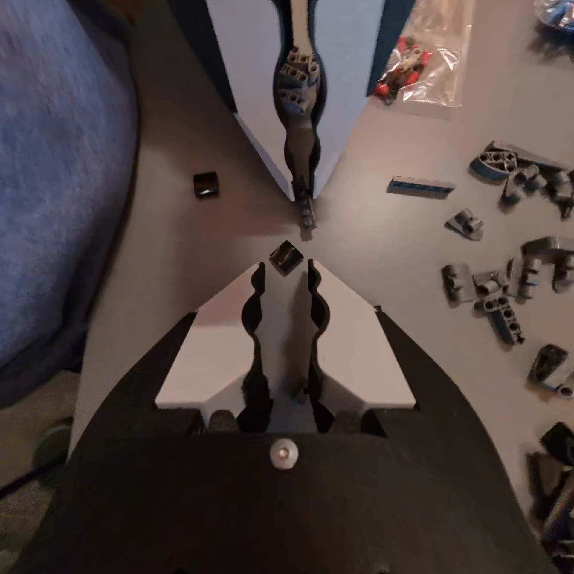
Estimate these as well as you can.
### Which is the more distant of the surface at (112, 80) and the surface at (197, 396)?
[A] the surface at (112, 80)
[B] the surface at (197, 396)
[A]

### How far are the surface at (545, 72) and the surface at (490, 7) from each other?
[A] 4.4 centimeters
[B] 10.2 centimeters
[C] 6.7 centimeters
[C]

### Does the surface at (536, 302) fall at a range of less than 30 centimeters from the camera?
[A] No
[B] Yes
[B]

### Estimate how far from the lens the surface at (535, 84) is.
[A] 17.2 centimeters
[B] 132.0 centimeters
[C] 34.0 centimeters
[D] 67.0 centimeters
[A]

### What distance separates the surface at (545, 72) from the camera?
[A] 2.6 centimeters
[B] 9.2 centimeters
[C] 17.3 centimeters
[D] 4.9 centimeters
[C]

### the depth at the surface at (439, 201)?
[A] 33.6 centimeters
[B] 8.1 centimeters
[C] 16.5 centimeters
[C]

